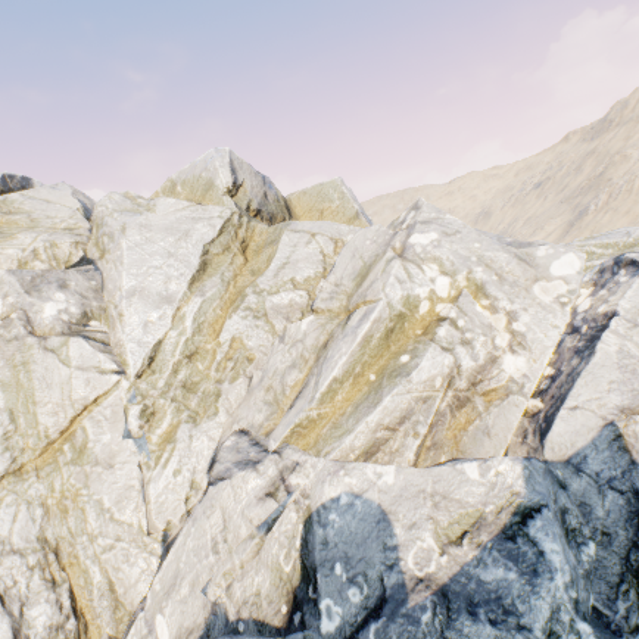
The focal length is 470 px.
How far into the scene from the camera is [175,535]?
12.7 meters

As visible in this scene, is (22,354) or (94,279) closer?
(22,354)

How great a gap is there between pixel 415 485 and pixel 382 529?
0.92 meters

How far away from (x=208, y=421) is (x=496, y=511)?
8453 mm

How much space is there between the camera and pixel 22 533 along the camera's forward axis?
13.2 m

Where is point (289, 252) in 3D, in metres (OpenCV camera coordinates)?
(-1.15, -2.50, 16.96)

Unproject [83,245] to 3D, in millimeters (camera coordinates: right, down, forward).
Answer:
(-10181, -3210, 19143)

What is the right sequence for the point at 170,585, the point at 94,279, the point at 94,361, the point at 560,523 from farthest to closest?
the point at 94,279 → the point at 94,361 → the point at 170,585 → the point at 560,523

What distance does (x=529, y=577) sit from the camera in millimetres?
6874

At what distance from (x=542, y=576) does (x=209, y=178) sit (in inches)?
669

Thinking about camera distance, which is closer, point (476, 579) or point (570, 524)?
point (476, 579)

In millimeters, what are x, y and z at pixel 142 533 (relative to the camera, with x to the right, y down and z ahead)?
(-4768, 5596, 12952)

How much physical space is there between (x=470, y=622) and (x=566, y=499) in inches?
94.8

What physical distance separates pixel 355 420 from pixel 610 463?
4428mm

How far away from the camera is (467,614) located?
6950 millimetres

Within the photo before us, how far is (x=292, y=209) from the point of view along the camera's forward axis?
75.8 feet

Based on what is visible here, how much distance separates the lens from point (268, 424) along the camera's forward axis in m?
12.7

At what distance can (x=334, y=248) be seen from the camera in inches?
677

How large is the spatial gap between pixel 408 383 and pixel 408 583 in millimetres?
3627

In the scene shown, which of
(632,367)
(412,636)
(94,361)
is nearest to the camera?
(412,636)

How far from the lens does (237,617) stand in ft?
30.3

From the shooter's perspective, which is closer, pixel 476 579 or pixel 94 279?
pixel 476 579

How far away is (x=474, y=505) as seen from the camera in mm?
8007
